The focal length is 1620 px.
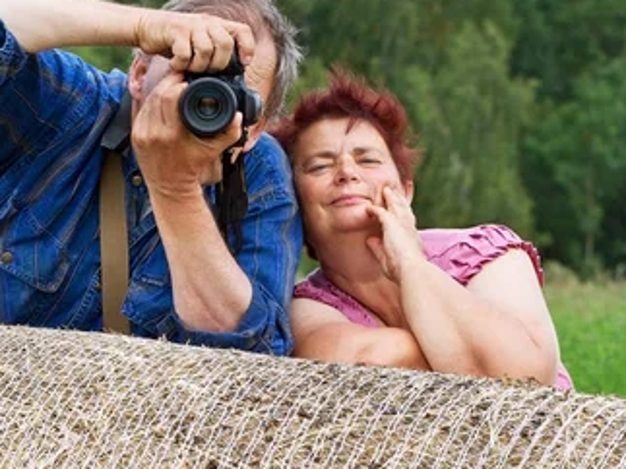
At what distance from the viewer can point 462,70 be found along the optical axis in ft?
127

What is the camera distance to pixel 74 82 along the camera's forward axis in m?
4.07

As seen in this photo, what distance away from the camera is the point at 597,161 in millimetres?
48962

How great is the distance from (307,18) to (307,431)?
121ft

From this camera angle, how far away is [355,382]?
10.6 ft

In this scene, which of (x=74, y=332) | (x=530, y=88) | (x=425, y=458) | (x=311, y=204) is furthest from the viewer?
(x=530, y=88)

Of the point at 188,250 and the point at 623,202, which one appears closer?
the point at 188,250

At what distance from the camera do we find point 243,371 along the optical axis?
329cm

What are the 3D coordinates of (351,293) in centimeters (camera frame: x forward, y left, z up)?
(445, -11, -16)

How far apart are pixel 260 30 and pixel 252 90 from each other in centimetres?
39

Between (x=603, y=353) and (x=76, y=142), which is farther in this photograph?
(x=603, y=353)

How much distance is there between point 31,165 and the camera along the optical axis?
4.07 meters

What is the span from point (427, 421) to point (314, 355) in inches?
42.6

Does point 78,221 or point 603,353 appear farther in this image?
point 603,353

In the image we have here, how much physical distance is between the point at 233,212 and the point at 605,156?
1786 inches

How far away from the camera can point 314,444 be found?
304 cm

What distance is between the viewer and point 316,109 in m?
4.47

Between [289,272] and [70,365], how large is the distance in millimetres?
913

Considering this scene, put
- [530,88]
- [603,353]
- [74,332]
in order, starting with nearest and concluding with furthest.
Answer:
[74,332] < [603,353] < [530,88]

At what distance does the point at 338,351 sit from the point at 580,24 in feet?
172

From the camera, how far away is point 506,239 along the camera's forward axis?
4.40 metres

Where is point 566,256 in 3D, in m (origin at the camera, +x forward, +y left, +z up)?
(48.63, -7.54, -0.66)

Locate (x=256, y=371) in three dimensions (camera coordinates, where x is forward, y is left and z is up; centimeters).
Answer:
(328, 11, -28)
